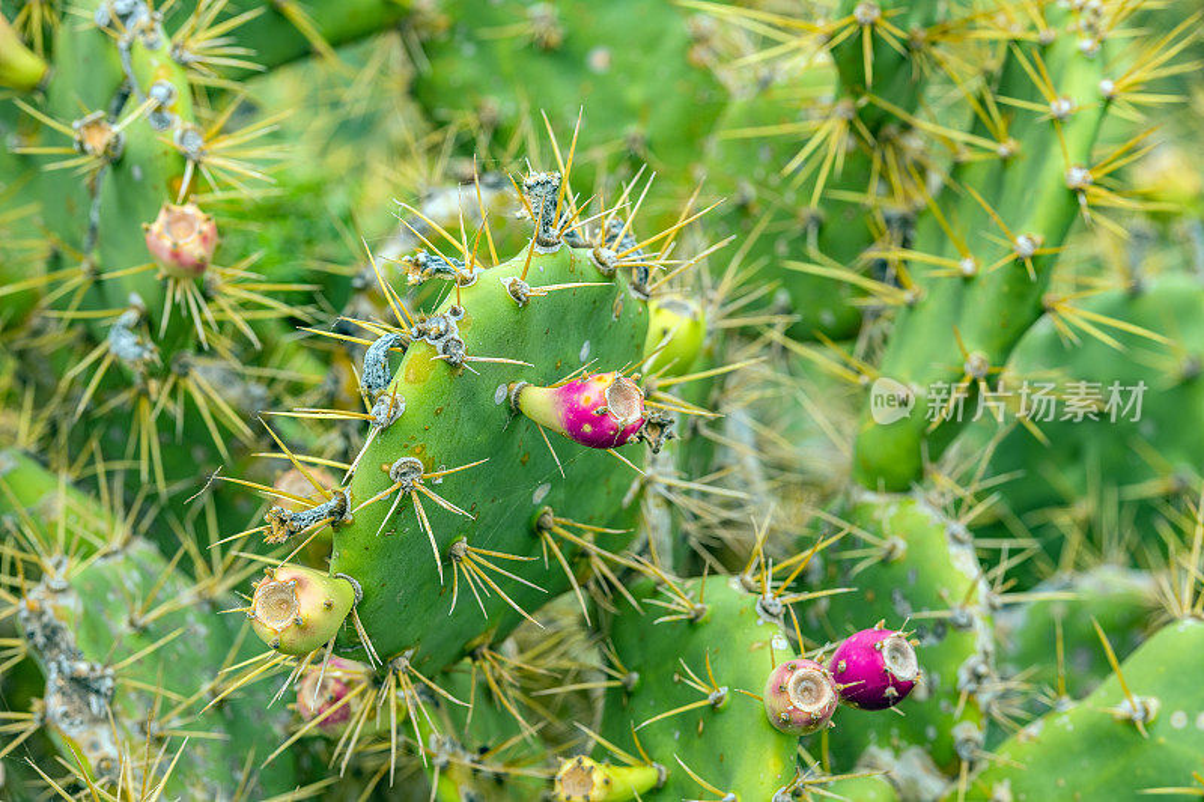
Q1. is the magenta cactus fruit located at (586, 408) over 0.05m wide
(Y/N)
A1. N

Q2. How long is the flat cactus segment located at (497, 455) from one end to the other (meters)? No need to be exact.
A2. 0.20m

Q3. How long is the magenta cactus fruit located at (586, 408) at its longest point (meters)? No need to be exact.
A3. 0.06m

